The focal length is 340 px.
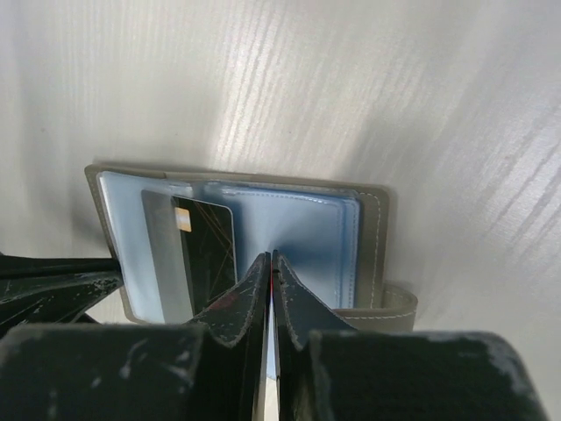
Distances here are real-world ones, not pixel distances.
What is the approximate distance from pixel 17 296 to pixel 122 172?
0.075 meters

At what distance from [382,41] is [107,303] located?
0.226 metres

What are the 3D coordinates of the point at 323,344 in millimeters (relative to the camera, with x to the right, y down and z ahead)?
(4, 13, 33)

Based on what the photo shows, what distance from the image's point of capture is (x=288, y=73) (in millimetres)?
126

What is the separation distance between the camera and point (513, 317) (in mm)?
123

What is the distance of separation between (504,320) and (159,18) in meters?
0.179

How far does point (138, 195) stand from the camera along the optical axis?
6.68 inches

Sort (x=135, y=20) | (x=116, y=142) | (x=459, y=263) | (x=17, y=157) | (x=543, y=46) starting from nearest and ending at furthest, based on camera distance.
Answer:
(x=543, y=46) → (x=459, y=263) → (x=135, y=20) → (x=116, y=142) → (x=17, y=157)

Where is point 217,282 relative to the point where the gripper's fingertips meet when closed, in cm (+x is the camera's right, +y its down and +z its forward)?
(-2.6, 1.3, 1.5)

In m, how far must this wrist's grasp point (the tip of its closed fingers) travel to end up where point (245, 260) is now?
0.014

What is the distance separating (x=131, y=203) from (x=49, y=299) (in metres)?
0.067

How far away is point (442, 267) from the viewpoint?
0.418 feet

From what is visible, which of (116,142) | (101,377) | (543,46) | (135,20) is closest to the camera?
(101,377)

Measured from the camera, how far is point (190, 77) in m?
0.145

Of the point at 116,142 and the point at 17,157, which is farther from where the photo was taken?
the point at 17,157

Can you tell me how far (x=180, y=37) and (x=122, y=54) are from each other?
3.5 cm

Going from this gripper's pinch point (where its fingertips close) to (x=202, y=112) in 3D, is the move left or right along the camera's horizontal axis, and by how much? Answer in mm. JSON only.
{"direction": "left", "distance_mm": 30}

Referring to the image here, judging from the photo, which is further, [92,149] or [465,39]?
[92,149]

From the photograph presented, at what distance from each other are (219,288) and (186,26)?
0.379 feet

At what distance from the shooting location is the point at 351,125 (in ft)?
0.405

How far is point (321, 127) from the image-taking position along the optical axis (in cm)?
12.8

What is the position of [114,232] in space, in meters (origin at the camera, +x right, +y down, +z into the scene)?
(-0.092, 0.011, 0.190)

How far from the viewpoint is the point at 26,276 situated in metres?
0.170

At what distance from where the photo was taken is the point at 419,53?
107 millimetres

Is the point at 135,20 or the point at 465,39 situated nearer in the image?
the point at 465,39

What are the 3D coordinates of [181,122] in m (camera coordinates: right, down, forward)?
(-0.044, -0.041, 0.154)

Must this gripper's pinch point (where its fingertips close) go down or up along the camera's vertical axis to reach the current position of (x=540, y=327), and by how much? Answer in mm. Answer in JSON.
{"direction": "down", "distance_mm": 20}
